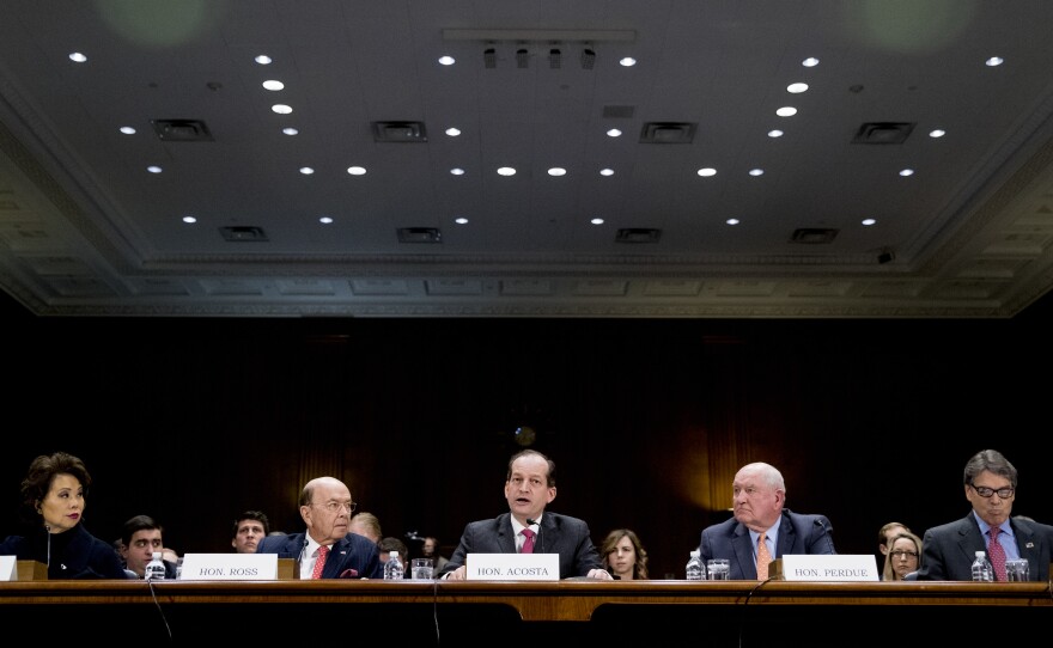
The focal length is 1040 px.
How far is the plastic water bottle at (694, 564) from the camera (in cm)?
416.8
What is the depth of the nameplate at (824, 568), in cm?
358.8
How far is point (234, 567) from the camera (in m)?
3.52
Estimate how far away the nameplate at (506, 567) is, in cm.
341.6
